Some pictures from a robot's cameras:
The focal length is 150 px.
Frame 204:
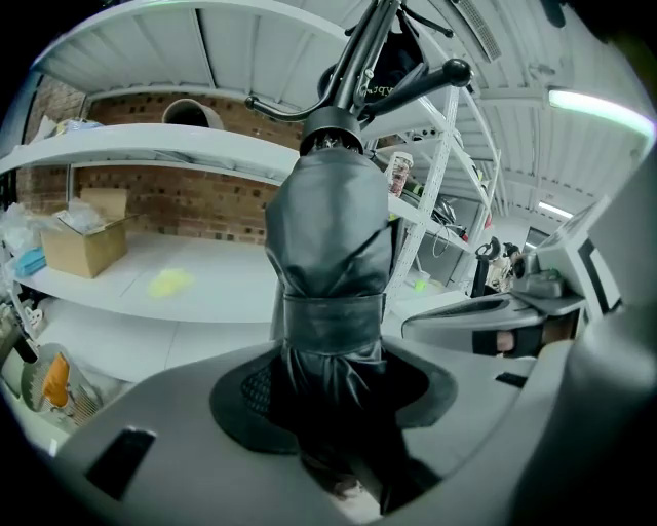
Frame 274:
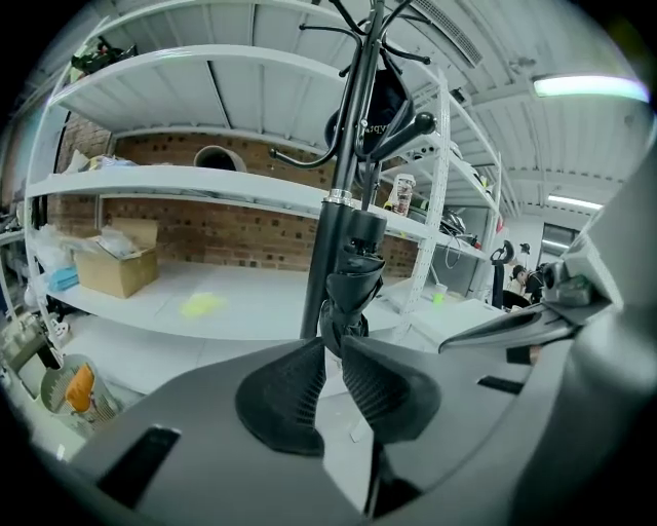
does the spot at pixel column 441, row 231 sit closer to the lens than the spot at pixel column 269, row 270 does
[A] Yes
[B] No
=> A
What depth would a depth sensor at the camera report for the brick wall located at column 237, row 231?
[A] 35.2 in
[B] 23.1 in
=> A
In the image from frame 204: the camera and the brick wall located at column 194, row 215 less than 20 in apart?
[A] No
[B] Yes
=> A
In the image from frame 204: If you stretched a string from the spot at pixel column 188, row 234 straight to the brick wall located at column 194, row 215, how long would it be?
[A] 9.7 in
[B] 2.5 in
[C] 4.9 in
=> C
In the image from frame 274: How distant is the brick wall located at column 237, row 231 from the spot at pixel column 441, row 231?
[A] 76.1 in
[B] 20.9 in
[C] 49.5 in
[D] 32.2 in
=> C
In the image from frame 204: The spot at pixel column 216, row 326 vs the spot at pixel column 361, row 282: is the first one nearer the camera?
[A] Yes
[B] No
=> B
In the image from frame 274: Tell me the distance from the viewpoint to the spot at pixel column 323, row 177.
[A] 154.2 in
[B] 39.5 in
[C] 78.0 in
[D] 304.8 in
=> B
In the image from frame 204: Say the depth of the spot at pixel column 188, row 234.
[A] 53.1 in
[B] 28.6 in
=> B
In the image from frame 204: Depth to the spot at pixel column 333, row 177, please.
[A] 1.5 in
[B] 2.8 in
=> B
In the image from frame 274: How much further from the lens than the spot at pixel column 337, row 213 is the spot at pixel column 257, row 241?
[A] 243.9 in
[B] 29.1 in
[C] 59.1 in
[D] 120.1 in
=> B
